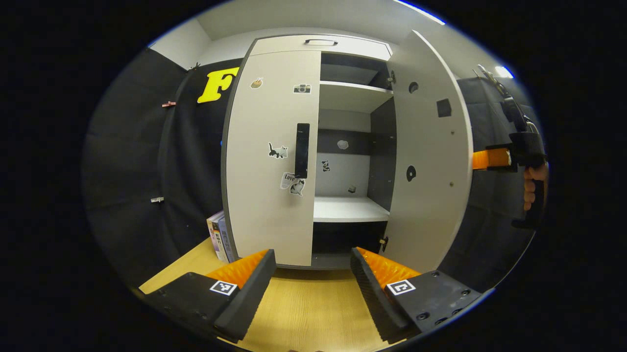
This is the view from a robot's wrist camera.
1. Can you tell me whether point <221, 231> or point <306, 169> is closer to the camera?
point <306, 169>
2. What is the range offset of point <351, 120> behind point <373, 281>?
approx. 55.9 centimetres
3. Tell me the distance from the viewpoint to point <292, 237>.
approx. 41.6 centimetres
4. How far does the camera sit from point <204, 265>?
approx. 45.4 centimetres
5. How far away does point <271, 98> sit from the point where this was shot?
approx. 36.3 centimetres
